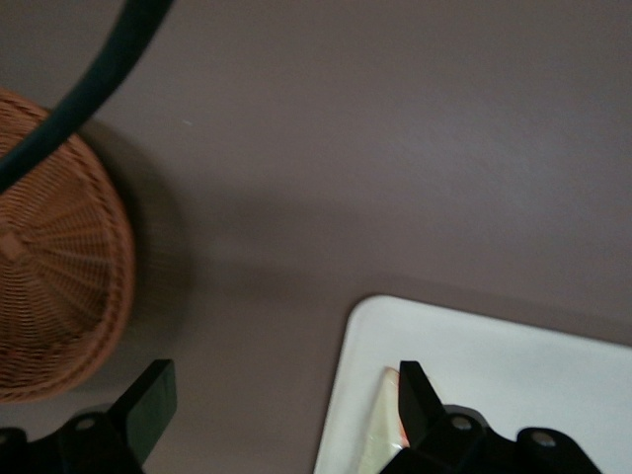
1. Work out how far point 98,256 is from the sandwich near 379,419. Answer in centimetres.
32.3
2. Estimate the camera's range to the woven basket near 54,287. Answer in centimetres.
38.2
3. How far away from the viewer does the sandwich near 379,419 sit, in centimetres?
38.7
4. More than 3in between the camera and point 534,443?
yes
